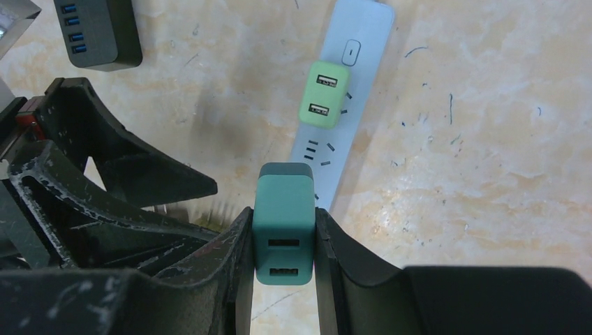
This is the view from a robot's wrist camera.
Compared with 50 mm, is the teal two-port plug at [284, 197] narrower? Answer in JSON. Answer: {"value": true}
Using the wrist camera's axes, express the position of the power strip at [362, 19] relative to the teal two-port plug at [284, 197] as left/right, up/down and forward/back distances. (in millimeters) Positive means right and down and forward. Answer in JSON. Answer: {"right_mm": 53, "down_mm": -120, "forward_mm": 88}
